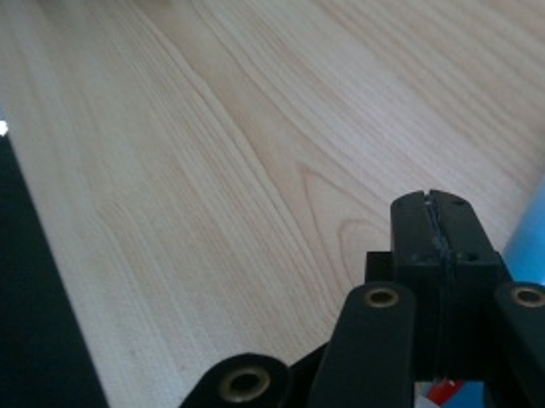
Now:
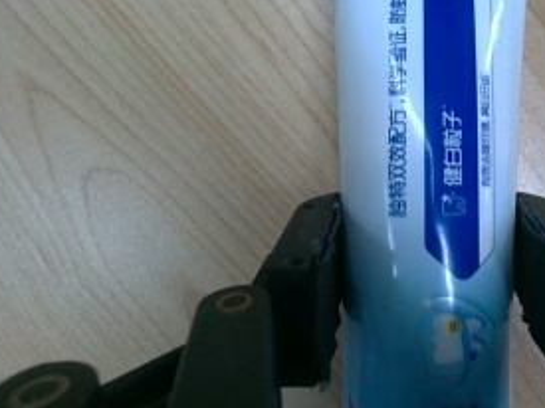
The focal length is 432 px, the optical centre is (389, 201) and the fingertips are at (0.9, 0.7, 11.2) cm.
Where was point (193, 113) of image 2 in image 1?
[419, 179]
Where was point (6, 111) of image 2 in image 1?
[289, 187]
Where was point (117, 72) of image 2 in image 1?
[365, 158]
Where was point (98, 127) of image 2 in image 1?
[351, 193]
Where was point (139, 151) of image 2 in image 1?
[379, 206]
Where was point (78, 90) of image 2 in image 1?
[338, 171]
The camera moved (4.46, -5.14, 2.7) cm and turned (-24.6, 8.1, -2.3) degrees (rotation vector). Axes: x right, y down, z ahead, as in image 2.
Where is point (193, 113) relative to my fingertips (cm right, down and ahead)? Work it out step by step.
Match in image 1: (419, 179)
Lens distortion: small
Without the rotation = (419, 179) rotated by (24.6, -8.1, 2.3) degrees = (362, -24)
Disparity in x = 362 - 193 = 169 px
Pixels from centre = 362 - 389 = -27 px
Depth = (focal length * move right - pixels from centre * move ahead) / disparity = (432 * 4.46 - (-27) * 2.7) / 169 = (1926.72 - (-72.9)) / 169 = 1999.62 / 169 = 11.8 cm
Right of the camera = (x - centre x) * depth / focal length = (193 - 389) * 11.8 / 432 = -5.4 cm
Down from the camera = (y - centre y) * depth / focal length = (113 - 201) * 11.8 / 432 = -2.4 cm
From the fingertips = (right, down, depth) - fingertips = (-5.4, -2.4, 11.8) - (0.9, 0.7, 11.2) = (-6.3, -3.1, 0.6) cm
Between the fingers? no
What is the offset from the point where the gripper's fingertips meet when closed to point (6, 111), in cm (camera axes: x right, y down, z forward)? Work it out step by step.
Match in image 1: (289, 187)
Lens distortion: small
Without the rotation = (289, 187) rotated by (24.6, -8.1, 2.3) degrees = (209, -27)
Disparity in x = 209 - 6 = 203 px
Pixels from centre = 209 - 389 = -180 px
Depth = (focal length * move right - pixels from centre * move ahead) / disparity = (432 * 4.46 - (-180) * 2.7) / 203 = (1926.72 - (-486)) / 203 = 2412.72 / 203 = 11.9 cm
Right of the camera = (x - centre x) * depth / focal length = (6 - 389) * 11.9 / 432 = -10.6 cm
Down from the camera = (y - centre y) * depth / focal length = (111 - 201) * 11.9 / 432 = -2.5 cm
From the fingertips = (right, down, depth) - fingertips = (-10.6, -2.5, 11.9) - (0.9, 0.7, 11.2) = (-11.5, -3.2, 0.7) cm
Between the fingers? no
